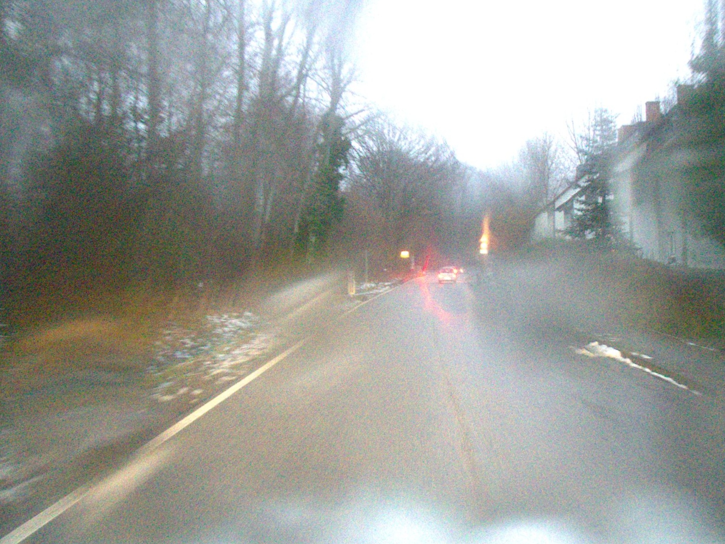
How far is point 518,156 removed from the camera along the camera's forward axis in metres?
70.4

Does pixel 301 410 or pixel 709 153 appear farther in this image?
pixel 709 153

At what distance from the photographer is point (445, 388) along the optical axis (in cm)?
953

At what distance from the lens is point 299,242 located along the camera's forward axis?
3755 cm

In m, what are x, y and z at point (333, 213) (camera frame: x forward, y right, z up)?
(37.71, -1.45, 2.80)

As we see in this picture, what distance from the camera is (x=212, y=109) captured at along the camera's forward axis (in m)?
16.0

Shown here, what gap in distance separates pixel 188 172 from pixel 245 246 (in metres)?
8.28

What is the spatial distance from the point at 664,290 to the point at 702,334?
189cm

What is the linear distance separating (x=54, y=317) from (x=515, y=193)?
59.6 metres

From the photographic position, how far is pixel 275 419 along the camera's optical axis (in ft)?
24.8

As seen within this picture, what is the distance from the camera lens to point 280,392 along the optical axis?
9.13 metres

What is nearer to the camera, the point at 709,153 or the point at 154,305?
the point at 709,153

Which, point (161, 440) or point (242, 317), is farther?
point (242, 317)

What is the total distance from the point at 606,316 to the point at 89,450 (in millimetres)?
16483

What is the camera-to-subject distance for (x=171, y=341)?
1721 cm

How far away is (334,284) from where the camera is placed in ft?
165

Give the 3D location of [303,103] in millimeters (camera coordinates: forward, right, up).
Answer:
(27078, -2135, 5782)

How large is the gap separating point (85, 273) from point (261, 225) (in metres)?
14.6

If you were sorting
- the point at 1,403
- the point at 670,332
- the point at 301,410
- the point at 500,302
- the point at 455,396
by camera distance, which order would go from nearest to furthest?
the point at 301,410 < the point at 455,396 < the point at 1,403 < the point at 670,332 < the point at 500,302

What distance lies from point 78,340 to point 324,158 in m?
24.2

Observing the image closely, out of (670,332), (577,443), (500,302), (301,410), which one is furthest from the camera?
(500,302)

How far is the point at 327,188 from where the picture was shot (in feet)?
121

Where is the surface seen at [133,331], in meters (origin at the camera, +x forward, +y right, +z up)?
(16.25, -4.89, -1.21)
